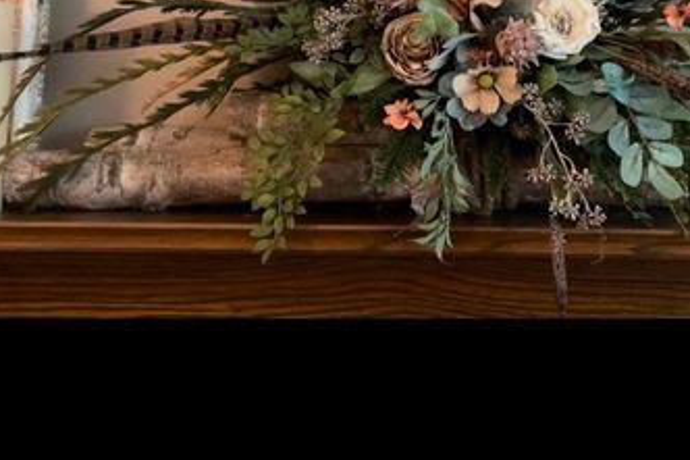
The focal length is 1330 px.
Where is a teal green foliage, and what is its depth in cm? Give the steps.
Pixel: (287, 161)
Edges: (258, 252), (310, 90)
Apparent size = sqrt((310 - 258)**2 + (252 - 90)**2) = 170 px
True size ~ 17.0 cm
Depth = focal length * true size / apparent size = 1330 * 17.0 / 170 = 133.0 cm
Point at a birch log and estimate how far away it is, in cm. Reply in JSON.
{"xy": [341, 169], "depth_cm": 146.7}
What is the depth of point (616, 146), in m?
1.313
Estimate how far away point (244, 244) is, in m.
1.330
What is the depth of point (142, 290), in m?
1.363
